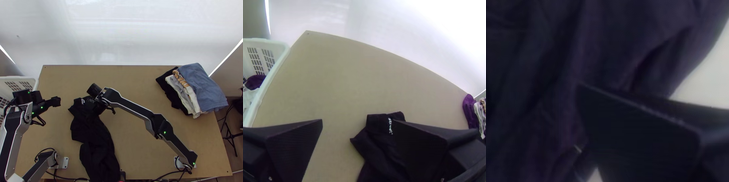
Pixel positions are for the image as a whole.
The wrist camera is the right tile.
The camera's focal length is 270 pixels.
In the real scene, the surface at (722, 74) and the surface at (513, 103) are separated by 141mm, point to point.
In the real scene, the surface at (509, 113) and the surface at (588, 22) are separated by 78mm, point to point.
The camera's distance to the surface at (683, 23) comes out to 159mm.
